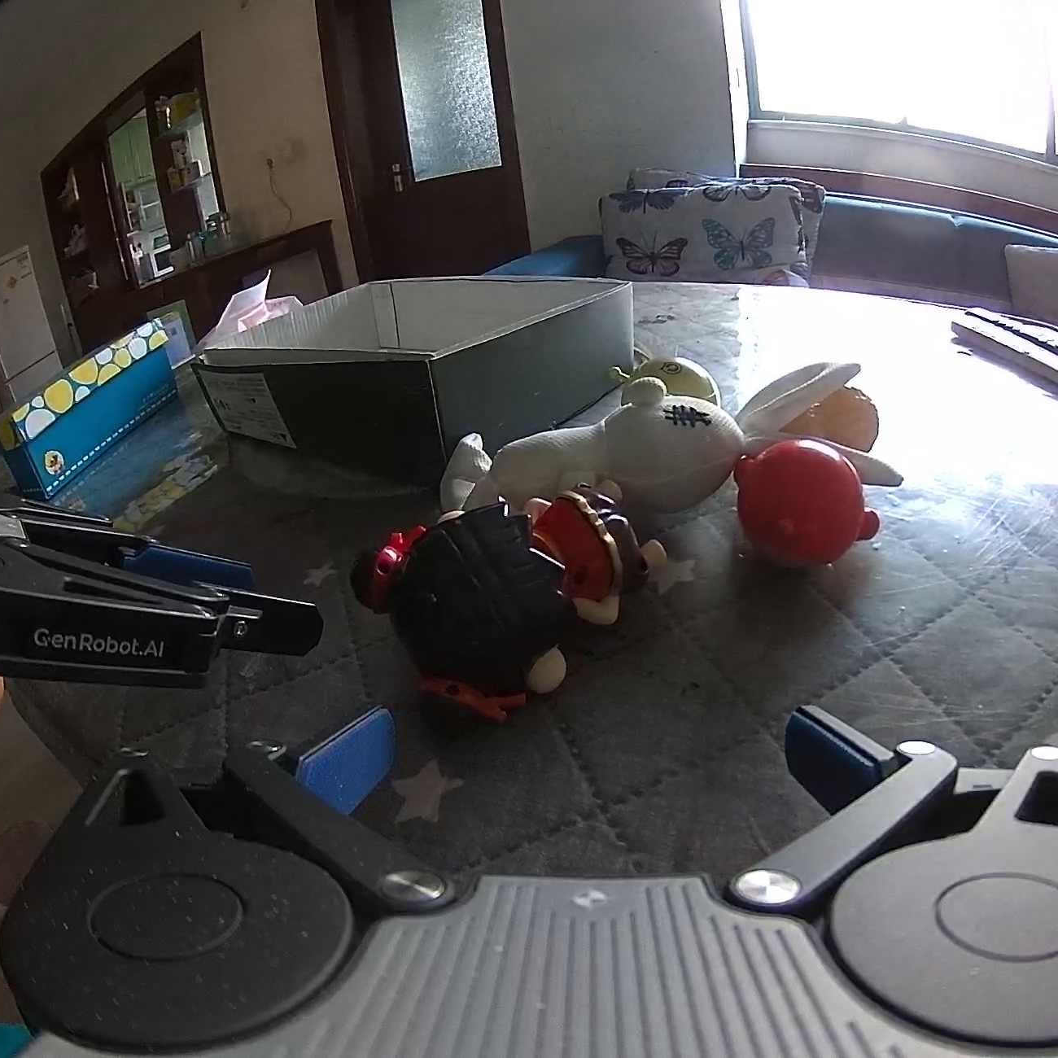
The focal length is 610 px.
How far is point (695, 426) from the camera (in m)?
0.232
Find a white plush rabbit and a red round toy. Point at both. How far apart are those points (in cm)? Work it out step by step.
White plush rabbit: at (668, 449), depth ≈ 23.1 cm
Red round toy: at (803, 509), depth ≈ 20.3 cm
Gap in the image plane ≈ 5.1 cm
Depth gap = 23.1 - 20.3 = 2.8 cm
Straight-line distance = sqrt(gap in the image plane^2 + depth gap^2) = sqrt(5.1^2 + 2.8^2) = 5.8 cm
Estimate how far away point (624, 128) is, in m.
1.684
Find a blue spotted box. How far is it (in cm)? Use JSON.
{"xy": [85, 409], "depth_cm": 42.8}
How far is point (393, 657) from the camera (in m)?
0.215
